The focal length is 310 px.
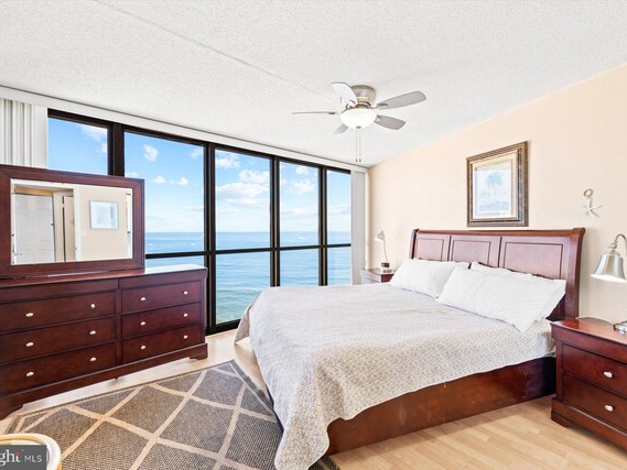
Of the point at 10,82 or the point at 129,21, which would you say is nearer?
the point at 129,21

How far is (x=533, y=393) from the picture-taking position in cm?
229

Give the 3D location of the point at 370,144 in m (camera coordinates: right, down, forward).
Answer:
(0.80, -1.26, 4.24)

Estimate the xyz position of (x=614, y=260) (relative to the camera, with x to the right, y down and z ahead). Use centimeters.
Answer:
(198, 17, 194)

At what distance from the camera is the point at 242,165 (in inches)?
194

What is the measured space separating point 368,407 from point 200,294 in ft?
7.18

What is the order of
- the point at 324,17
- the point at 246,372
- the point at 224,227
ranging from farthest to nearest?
the point at 224,227 > the point at 246,372 > the point at 324,17

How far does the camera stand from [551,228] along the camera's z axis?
275cm

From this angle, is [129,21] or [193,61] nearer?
[129,21]

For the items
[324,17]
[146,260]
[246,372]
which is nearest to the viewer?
[324,17]

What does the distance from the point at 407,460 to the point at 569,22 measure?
2741 millimetres

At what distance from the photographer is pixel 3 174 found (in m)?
2.53

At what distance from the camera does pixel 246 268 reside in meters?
6.95

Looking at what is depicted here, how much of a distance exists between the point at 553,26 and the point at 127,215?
12.3 feet

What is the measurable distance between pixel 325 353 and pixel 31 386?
2.31 m

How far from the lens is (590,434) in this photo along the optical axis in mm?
1968

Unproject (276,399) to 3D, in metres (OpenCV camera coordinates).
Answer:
(-0.22, 0.98, 1.84)

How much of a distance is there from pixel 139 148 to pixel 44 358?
94.1 inches

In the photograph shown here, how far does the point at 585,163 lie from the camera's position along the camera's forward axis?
2.49m

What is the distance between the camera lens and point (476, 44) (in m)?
1.95

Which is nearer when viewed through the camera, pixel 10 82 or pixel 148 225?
pixel 10 82

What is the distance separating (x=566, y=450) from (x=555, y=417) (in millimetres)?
303

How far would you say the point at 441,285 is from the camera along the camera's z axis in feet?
10.7
